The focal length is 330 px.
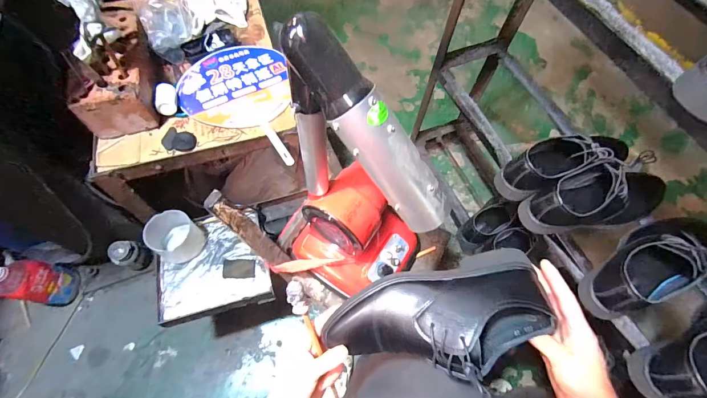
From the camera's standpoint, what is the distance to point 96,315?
0.86 m

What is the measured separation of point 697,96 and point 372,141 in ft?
1.16

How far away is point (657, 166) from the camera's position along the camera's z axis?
122.6 cm

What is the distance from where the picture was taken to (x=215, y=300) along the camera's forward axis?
671mm

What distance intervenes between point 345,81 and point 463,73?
1.20 metres

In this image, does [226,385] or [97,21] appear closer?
[97,21]

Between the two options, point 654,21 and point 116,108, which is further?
point 654,21

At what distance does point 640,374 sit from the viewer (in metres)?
0.49

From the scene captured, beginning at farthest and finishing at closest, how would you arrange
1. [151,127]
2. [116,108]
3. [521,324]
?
[151,127] > [116,108] > [521,324]

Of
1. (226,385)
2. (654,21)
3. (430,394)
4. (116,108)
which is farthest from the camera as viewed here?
(654,21)

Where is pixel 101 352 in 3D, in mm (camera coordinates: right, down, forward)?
(-635, 387, 828)

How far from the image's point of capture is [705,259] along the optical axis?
1.573ft

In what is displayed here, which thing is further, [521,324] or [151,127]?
[151,127]

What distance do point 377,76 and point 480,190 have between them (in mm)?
614

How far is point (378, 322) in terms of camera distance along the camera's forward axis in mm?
392

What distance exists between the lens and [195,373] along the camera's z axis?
830 mm

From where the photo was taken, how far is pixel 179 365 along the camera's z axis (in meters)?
0.84

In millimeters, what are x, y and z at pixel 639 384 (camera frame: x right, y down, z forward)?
(432, 280, 496)

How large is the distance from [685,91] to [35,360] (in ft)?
4.34

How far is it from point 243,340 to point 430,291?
2.182 ft

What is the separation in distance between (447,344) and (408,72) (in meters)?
1.22

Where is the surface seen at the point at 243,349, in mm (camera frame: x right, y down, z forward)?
(-286, 393, 856)

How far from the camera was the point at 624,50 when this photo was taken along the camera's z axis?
0.41m
